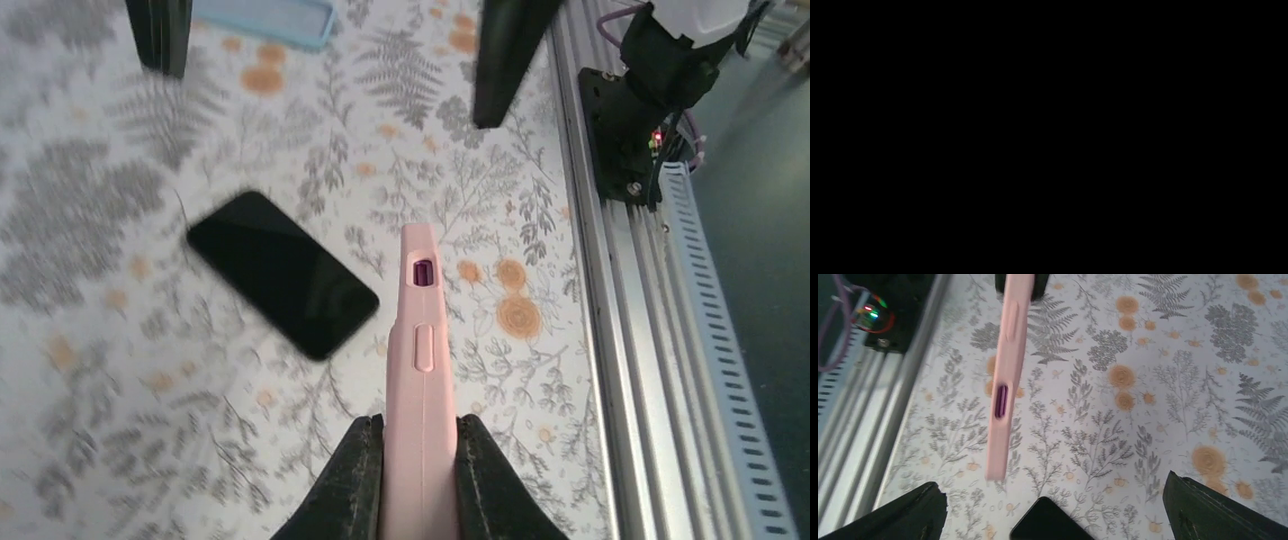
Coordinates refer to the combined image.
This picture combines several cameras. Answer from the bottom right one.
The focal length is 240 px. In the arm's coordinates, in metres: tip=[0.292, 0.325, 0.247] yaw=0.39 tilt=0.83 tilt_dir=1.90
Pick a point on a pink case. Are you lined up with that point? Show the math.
Pink case: at (1004, 379)
Spot straight below the gripper: (1051, 501)
Error right in the image ≈ -0.026 m
Error up in the image ≈ 0.054 m
Image right, in the arm's axes = (cos(yaw), sin(yaw)) = (cos(0.39), sin(0.39)) = (0.925, 0.380)
Image up, in the arm's axes = (-sin(yaw), cos(yaw)) = (-0.380, 0.925)
Move = error right × image right + error up × image up = -0.026 × (0.925, 0.380) + 0.054 × (-0.380, 0.925) = (-0.045, 0.040) m
Goal = tip + move = (0.292, 0.325) + (-0.045, 0.040) = (0.247, 0.365) m
Length of the move = √((-0.045)² + 0.040²) = 0.060 m
Lined up (within 0.02 m)? 0.060 ≥ 0.02, so no
